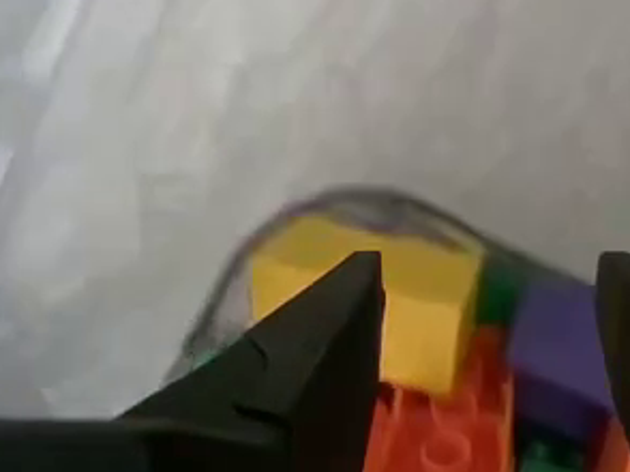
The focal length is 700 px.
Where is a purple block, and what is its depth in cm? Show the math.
Pixel: (562, 400)
Edges: (546, 282), (567, 433)
Size in the image = sqrt((567 - 546)^2 + (433 - 282)^2) = 152 px
True size ≈ 4.2 cm
Distance from the camera = focal length * true size / size in the image = 700 * 4.2 / 152 = 19.3 cm
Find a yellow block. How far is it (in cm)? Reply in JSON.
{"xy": [429, 273], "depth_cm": 19.2}
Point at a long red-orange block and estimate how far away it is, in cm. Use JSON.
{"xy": [438, 458], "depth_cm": 17.3}
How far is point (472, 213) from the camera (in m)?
0.253
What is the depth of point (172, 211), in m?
0.232
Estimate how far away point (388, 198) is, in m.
0.247
